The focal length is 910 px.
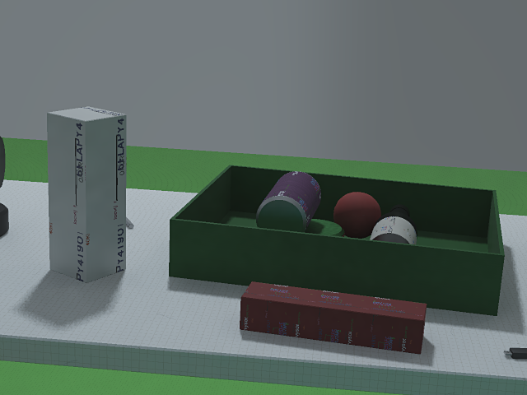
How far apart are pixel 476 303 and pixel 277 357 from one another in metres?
0.272

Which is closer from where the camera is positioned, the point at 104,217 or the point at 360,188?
the point at 104,217

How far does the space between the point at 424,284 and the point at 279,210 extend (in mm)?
204

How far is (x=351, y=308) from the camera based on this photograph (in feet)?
3.166

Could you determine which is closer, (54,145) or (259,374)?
(259,374)

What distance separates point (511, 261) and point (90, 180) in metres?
0.585

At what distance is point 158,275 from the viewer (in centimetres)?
114.0

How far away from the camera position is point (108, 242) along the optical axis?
1118 mm

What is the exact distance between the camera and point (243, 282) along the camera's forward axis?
1.119 metres

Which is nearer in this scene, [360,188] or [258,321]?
[258,321]

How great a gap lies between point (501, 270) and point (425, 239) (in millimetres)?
275

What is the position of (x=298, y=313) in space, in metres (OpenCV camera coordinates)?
(0.037, 0.123, 0.971)

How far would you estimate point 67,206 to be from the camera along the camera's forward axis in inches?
43.16

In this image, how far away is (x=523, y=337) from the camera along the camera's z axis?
1006 mm

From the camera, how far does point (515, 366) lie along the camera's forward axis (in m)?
0.935

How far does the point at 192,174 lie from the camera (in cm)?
536.5

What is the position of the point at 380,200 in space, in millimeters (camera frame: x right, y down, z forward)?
(175, 4, 1360)

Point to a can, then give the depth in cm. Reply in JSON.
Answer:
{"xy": [290, 203], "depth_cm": 114.1}
